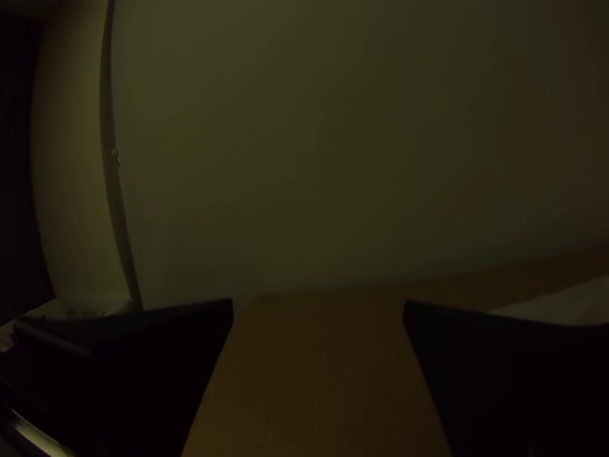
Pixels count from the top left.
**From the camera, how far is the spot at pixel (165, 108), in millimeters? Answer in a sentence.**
The spot at pixel (165, 108) sits 587 mm from the camera.

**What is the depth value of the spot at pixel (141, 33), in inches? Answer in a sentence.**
Seen from the camera, the spot at pixel (141, 33) lies at a depth of 21.9 in.

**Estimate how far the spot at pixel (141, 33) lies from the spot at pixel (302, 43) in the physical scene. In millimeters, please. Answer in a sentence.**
The spot at pixel (302, 43) and the spot at pixel (141, 33) sit about 454 mm from each other.

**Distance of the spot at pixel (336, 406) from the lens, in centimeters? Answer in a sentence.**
The distance from the camera to the spot at pixel (336, 406) is 24.6 cm.

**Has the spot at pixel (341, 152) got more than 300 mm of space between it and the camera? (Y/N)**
Y

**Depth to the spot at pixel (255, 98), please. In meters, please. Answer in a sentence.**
From the viewpoint of this photo, the spot at pixel (255, 98) is 0.550 m away.

